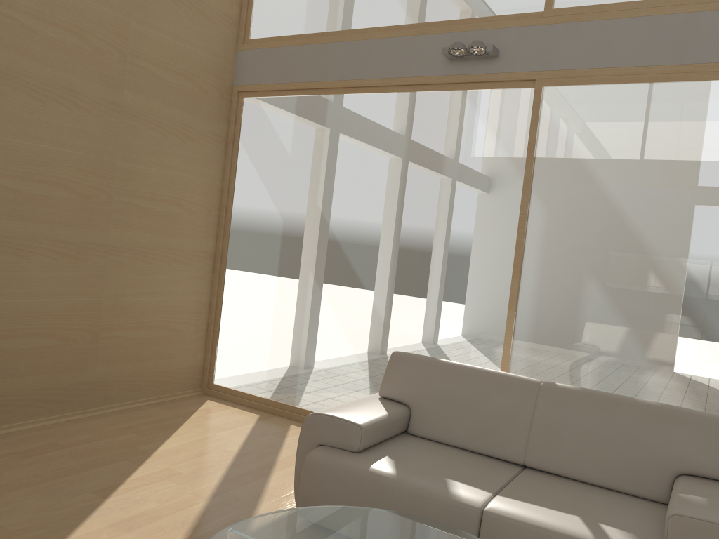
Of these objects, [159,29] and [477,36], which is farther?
[159,29]

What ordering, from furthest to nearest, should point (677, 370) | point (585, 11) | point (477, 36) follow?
1. point (477, 36)
2. point (585, 11)
3. point (677, 370)

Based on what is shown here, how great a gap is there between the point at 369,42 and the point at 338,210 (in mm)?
1286

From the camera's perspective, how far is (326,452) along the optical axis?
3.04 meters

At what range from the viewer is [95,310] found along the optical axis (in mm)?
4454

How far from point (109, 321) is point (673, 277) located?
3.80 meters

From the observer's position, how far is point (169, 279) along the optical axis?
5.02 meters

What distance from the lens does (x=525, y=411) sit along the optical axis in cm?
317

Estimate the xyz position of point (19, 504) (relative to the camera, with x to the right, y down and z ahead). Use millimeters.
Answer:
(-1653, 1141, 3025)

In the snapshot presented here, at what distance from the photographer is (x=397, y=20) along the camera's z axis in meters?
4.63

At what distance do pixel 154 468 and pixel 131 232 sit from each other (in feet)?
5.97

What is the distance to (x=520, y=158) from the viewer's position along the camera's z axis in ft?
13.6

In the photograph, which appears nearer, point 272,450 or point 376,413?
point 376,413

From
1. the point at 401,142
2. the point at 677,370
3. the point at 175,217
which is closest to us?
the point at 677,370

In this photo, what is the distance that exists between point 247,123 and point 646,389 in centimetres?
369

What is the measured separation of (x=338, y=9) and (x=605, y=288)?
2937 millimetres

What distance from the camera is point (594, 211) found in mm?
3866

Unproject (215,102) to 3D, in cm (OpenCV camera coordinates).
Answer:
(-121, -141, 523)

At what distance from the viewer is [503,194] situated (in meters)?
4.18

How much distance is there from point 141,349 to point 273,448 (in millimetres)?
1397

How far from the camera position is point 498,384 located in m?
3.30

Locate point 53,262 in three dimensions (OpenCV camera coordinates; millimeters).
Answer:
(-2032, -49, 4137)

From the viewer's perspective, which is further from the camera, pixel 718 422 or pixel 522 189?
pixel 522 189
